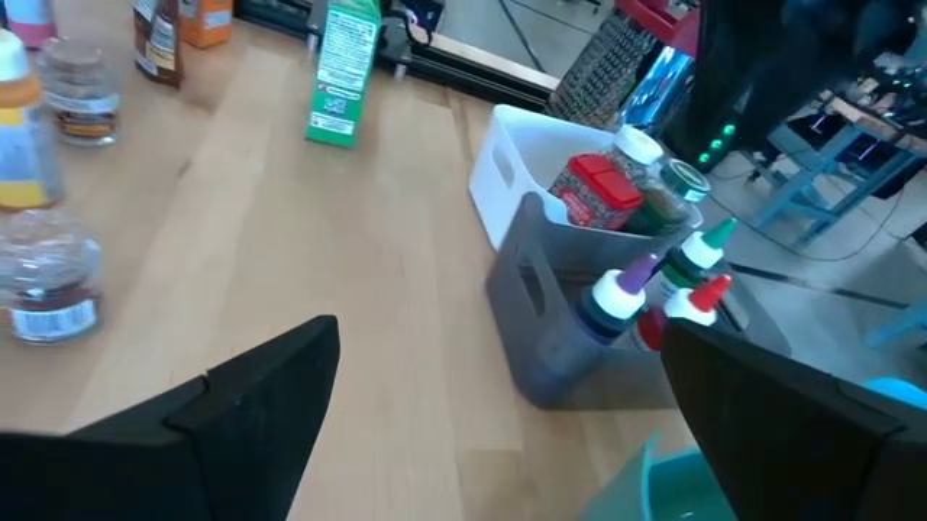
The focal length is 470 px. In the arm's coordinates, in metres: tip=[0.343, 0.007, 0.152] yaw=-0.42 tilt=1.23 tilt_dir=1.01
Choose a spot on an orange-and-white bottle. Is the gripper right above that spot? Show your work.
Orange-and-white bottle: at (31, 171)
Spot straight below the gripper: below the image
Offset right in the image: about -0.213 m
Offset up in the image: about 0.153 m
Image right, in the arm's axes = (cos(yaw), sin(yaw)) = (cos(-0.42), sin(-0.42)) = (0.913, -0.408)
Image up, in the arm's axes = (-sin(yaw), cos(yaw)) = (0.408, 0.913)
Move = offset right * image right + offset up * image up = -0.213 * (0.913, -0.408) + 0.153 * (0.408, 0.913) = (-0.132, 0.227) m
Target = tip + move = (0.343, 0.007) + (-0.132, 0.227) = (0.211, 0.234) m
Length of the move = sqrt((-0.132)^2 + 0.227^2) = 0.263 m
Lined up (within 0.02 m)? 0.263 >= 0.02, so no
